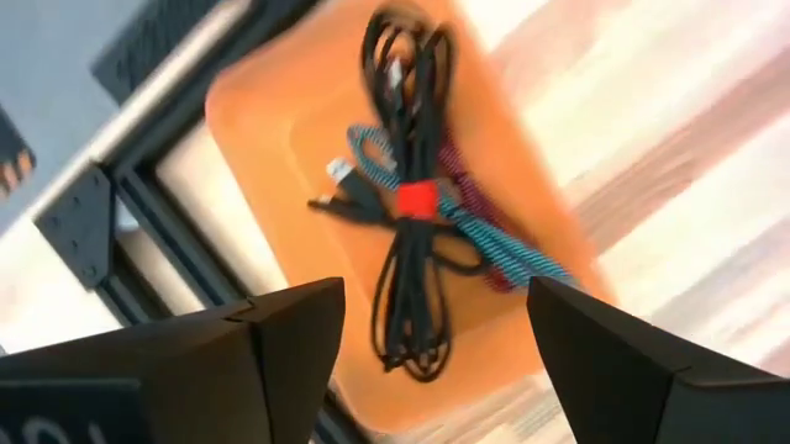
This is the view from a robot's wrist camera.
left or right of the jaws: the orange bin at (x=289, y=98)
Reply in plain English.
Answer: Left, I think.
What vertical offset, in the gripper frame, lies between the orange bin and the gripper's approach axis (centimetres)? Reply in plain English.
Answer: The orange bin is 4.6 cm up.
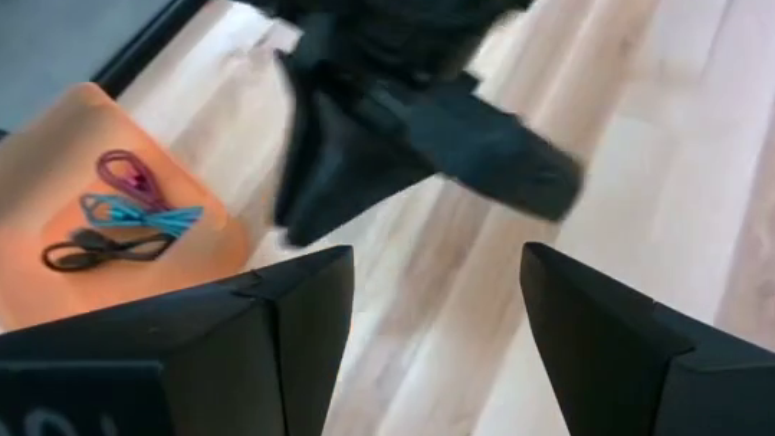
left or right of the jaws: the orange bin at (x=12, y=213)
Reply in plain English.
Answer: Left, I think.
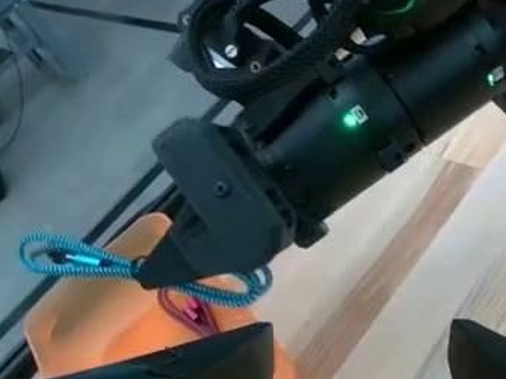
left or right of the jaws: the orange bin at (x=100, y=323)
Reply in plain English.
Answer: Left, I think.
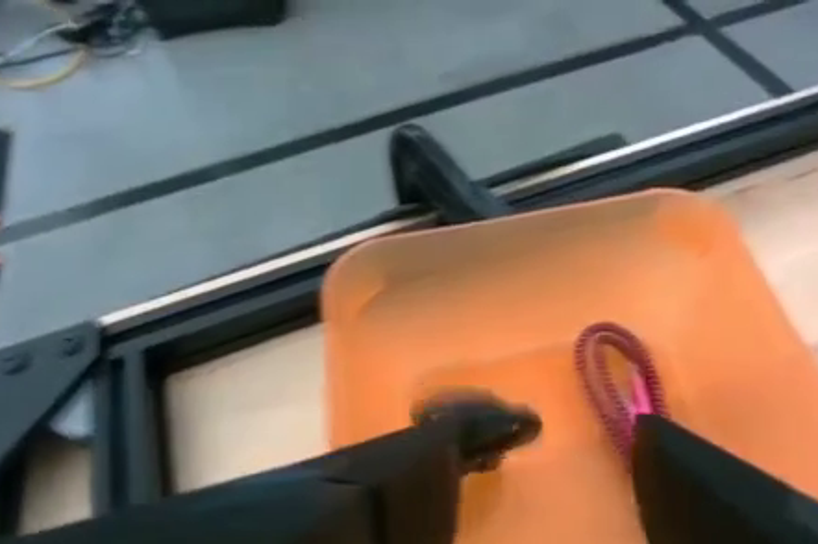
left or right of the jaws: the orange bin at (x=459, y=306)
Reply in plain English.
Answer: Left, I think.
